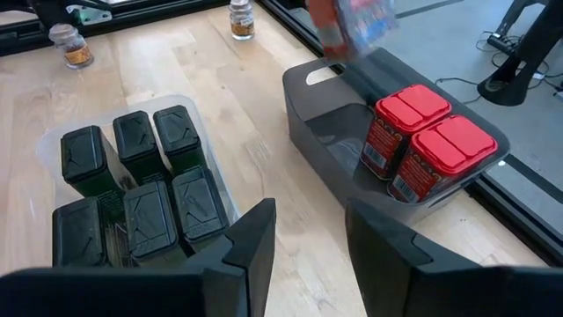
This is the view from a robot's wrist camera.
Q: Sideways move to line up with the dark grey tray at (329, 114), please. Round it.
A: 0.05 meters right to line up with the dark grey tray at (329, 114).
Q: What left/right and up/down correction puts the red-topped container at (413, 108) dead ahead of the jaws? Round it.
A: Move the gripper 0.11 meters right and 0.01 meters up.
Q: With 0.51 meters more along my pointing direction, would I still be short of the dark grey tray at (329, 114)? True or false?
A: false
